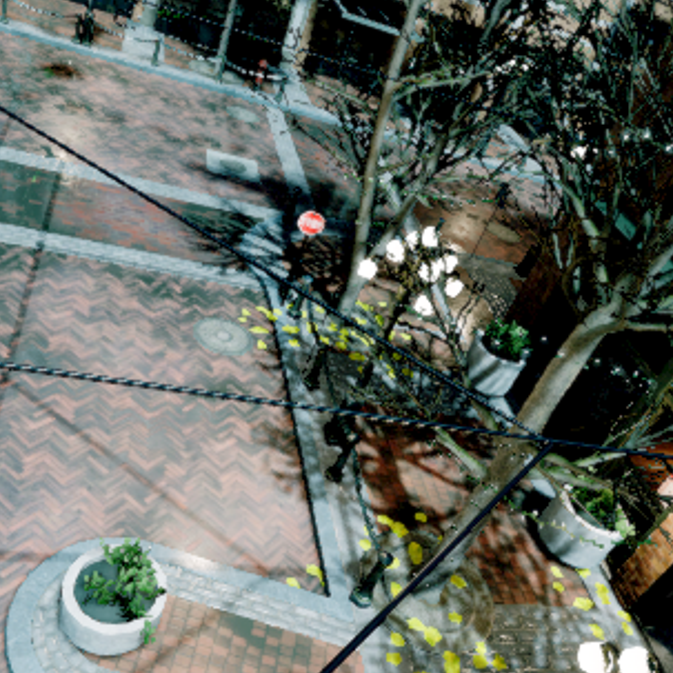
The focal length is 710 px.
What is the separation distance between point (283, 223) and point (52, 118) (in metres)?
6.08

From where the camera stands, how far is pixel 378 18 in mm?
26954

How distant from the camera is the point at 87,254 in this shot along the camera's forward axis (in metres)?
12.8

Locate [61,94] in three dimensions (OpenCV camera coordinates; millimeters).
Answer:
(-7058, -6149, 18192)

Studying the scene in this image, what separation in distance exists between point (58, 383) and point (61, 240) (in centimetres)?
388

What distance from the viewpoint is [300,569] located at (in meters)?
8.84

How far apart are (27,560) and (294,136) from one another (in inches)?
646

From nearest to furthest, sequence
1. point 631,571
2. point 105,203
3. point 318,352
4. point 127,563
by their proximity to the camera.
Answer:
point 127,563 < point 631,571 < point 318,352 < point 105,203

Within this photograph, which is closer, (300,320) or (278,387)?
(278,387)

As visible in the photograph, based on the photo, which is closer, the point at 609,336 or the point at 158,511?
the point at 158,511

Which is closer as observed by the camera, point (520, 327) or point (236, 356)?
point (236, 356)

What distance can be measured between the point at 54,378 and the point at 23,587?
3521 mm

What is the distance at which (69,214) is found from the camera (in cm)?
1370

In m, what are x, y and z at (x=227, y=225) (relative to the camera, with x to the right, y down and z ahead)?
(-2.40, -2.40, 15.55)

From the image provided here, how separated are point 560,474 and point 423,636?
2.69 metres

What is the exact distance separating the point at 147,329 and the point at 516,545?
21.9ft

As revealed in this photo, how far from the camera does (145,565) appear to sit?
729 cm

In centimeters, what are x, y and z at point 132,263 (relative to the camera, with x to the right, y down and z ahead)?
(-379, -133, 1309)

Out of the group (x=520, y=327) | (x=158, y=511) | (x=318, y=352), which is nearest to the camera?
(x=158, y=511)

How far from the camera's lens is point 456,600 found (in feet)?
29.8

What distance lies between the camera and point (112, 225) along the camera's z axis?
13911mm

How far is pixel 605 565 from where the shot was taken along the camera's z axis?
1055cm

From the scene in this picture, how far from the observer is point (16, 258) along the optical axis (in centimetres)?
1200
